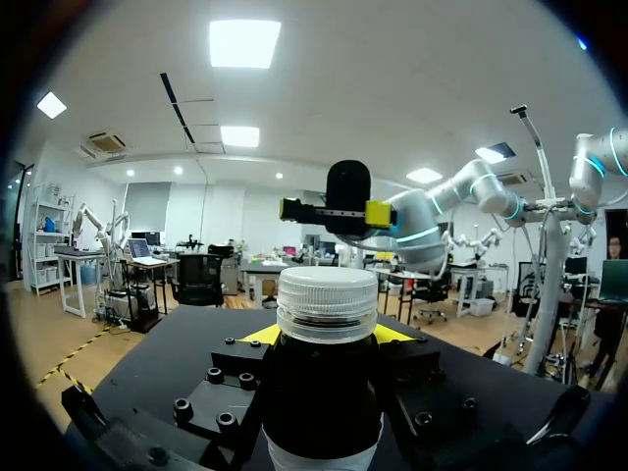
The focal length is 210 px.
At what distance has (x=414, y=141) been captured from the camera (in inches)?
78.72

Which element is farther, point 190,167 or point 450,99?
point 190,167

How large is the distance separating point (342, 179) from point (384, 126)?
1940mm

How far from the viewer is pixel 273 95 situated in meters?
1.42

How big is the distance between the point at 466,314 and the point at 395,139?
10.105 feet

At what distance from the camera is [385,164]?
2.61 meters

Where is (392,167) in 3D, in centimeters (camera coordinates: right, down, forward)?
(100.5, -105.0, 267.1)

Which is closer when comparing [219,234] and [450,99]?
[450,99]

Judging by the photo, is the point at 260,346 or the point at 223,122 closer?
the point at 260,346

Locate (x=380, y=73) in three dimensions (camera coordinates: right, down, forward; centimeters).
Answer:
(44.8, -126.8, 112.9)

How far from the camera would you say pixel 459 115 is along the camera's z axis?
138.7 cm

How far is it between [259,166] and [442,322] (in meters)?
3.54

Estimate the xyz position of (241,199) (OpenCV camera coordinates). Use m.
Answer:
(-1.345, -0.726, 3.342)

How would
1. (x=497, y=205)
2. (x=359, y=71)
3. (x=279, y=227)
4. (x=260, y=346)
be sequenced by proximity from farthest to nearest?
1. (x=279, y=227)
2. (x=359, y=71)
3. (x=497, y=205)
4. (x=260, y=346)

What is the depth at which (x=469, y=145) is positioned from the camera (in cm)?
181.6

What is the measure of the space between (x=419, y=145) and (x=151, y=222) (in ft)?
13.49

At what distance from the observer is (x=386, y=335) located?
0.09 m

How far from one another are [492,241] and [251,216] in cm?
446.8

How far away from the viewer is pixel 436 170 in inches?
101.55

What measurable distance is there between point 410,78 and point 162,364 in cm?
195.4

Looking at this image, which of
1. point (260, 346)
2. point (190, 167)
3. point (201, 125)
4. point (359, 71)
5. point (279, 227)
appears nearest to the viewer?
point (260, 346)

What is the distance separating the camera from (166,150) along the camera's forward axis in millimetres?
2048

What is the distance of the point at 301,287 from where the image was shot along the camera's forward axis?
7.9 cm
